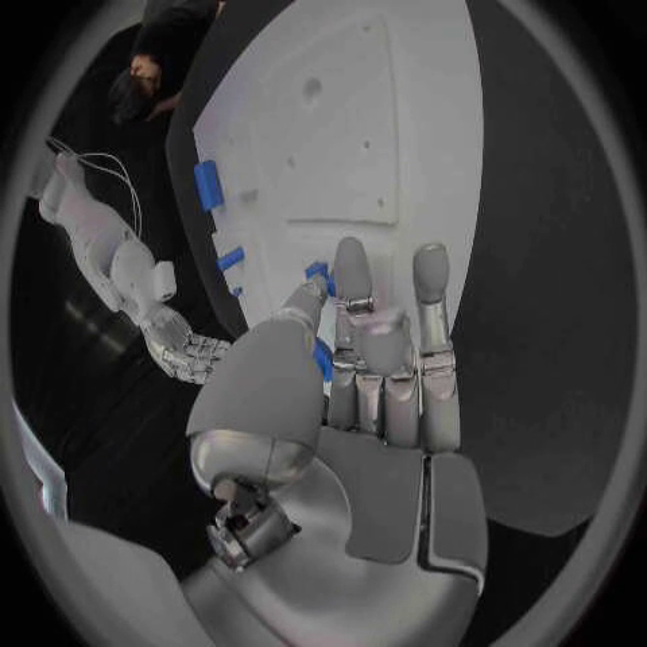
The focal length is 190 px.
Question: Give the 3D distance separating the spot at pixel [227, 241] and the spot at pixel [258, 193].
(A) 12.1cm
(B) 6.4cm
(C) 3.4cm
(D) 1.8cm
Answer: (A)

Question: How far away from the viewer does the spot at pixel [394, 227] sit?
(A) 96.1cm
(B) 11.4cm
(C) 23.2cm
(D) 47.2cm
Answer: (B)

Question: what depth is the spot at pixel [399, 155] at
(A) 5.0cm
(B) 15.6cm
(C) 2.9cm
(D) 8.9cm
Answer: (D)

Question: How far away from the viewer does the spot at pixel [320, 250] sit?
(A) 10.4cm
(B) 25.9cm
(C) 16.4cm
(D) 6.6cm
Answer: (C)

